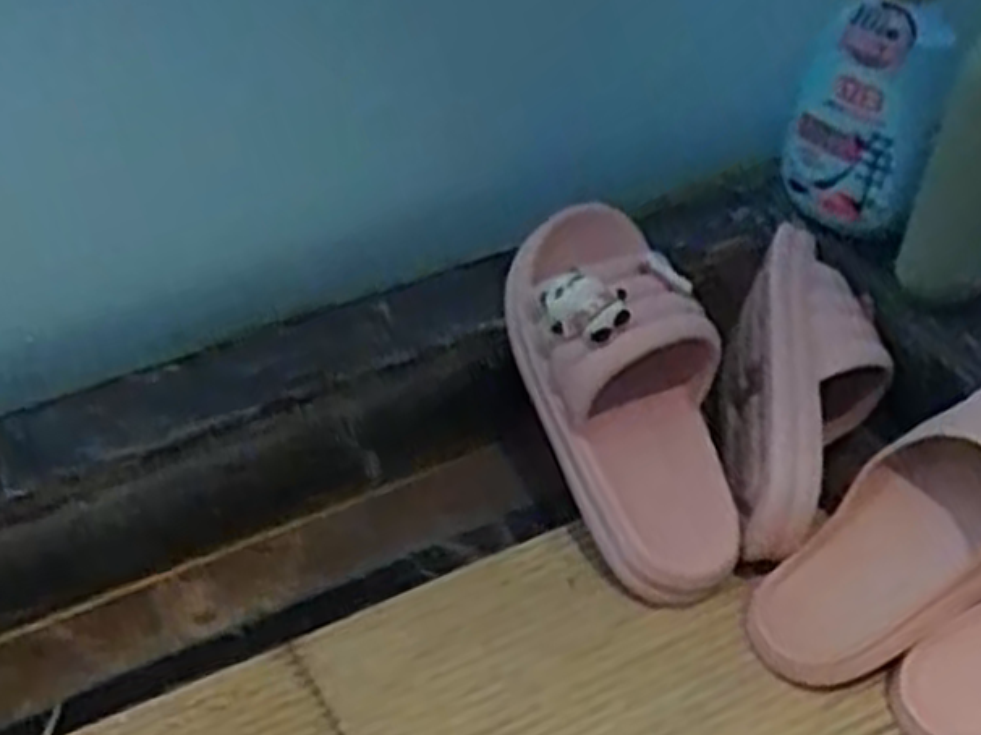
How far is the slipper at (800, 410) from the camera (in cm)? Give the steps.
Opposite edges: (856, 294), (742, 559)
Actual size across the line of sight ~ 18.1 cm
Size in the image = sqrt((856 - 742)**2 + (559 - 294)**2) = 288 px
Focal length ~ 1210 px
Distance = focal length * actual size / size in the image = 1210 * 18.1 / 288 = 76.0 cm
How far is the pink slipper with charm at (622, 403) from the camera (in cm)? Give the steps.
Opposite edges: (558, 214), (719, 587)
Actual size across the line of sight ~ 24.2 cm
Size in the image = sqrt((719 - 558)**2 + (587 - 214)**2) = 406 px
Distance = focal length * actual size / size in the image = 1210 * 24.2 / 406 = 72.1 cm
